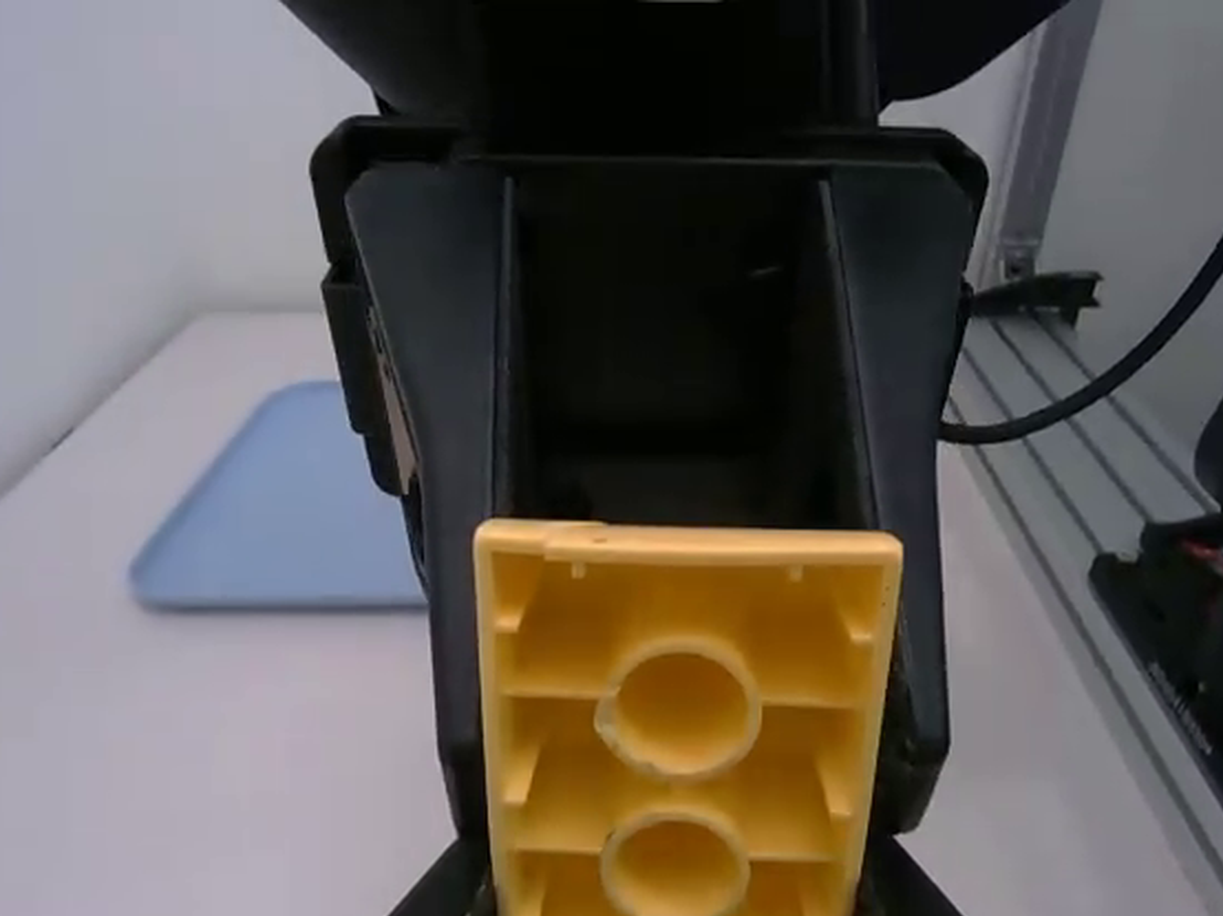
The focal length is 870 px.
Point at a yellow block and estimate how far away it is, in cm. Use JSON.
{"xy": [685, 683], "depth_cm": 7.3}
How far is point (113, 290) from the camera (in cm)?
72.6
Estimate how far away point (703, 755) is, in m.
0.07
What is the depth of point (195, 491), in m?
0.56
